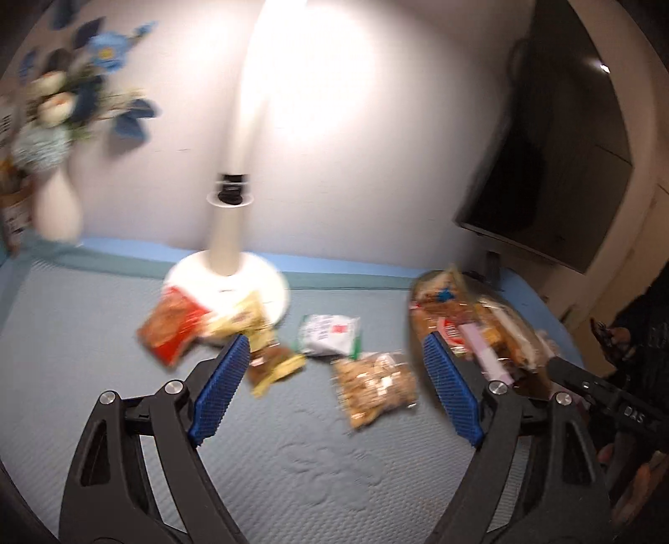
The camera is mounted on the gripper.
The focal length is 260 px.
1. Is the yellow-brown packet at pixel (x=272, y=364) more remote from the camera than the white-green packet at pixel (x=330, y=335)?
Nope.
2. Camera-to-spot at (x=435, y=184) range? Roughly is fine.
It's roughly 16 in from the lens.
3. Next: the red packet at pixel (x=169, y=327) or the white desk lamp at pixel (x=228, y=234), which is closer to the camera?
It looks like the red packet is nearer.
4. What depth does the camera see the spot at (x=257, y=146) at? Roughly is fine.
Approximately 12 in.
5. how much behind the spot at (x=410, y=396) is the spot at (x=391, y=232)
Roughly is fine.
I'd say 9 in.
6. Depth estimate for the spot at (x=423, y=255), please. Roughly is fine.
Approximately 20 in.
